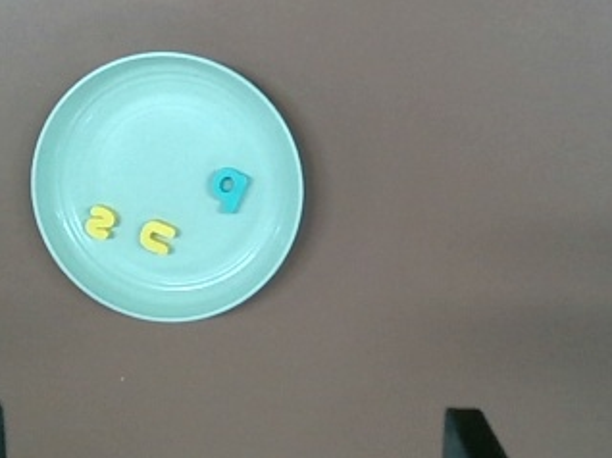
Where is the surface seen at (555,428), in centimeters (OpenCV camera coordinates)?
(19.1, 15.1, 59.4)

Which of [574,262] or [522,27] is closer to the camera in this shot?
[522,27]

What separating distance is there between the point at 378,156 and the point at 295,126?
6.5 centimetres

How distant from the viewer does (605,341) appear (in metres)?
0.578

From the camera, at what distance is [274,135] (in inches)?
20.86

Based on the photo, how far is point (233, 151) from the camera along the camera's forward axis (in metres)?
0.546

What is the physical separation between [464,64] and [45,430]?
0.435 meters

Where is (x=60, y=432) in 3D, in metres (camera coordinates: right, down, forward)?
(-0.197, 0.162, 0.608)

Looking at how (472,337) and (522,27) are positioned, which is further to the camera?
(472,337)

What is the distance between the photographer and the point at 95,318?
0.586 metres

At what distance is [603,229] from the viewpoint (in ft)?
1.834

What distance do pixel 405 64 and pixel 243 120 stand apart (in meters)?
0.124

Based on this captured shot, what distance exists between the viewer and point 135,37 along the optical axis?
536 mm

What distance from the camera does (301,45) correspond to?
1.751 feet

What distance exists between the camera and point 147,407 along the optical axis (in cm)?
60.1

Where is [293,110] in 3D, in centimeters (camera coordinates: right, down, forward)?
(-0.9, -8.8, 54.5)

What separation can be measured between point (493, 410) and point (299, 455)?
155 millimetres

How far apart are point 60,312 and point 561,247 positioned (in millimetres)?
385

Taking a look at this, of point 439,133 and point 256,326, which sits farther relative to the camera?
point 256,326

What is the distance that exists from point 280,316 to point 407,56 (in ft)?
0.715

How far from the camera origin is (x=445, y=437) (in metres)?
0.153
